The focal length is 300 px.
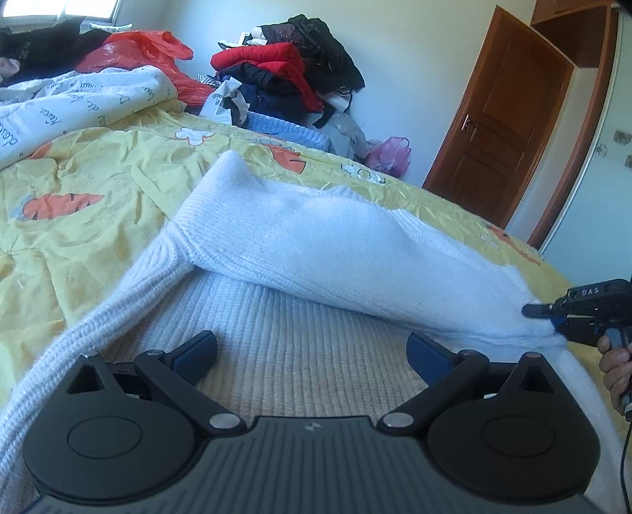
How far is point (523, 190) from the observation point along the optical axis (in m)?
2.079

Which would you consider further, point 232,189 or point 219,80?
point 219,80

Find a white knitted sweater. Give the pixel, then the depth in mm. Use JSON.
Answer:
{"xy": [316, 237], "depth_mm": 230}

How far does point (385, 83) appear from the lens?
1.905 m

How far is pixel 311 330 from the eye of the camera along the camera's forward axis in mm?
175

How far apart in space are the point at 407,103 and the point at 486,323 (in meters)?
2.237

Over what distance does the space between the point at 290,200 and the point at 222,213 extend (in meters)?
0.082

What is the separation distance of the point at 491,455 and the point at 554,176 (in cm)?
281.3

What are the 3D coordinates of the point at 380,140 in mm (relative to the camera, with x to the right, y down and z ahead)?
(544, -966, 2128)

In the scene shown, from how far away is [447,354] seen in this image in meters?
0.101

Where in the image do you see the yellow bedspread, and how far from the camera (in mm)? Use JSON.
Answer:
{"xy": [118, 166], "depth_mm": 270}

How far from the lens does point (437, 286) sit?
248 mm

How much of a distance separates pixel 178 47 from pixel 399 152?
1632mm

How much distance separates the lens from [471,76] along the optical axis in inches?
68.41

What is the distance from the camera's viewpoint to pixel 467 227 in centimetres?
56.1

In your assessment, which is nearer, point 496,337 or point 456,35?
point 496,337

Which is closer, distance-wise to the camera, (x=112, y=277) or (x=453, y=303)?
(x=112, y=277)

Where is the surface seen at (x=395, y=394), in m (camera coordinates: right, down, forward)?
(0.048, 0.074, 0.153)

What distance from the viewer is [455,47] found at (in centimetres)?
163.7
